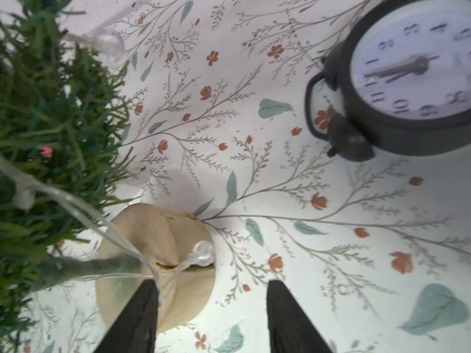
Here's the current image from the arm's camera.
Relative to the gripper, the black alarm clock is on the right.
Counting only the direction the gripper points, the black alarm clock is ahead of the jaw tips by 0.088 m.
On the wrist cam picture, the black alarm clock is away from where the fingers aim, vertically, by 0.064 m up.
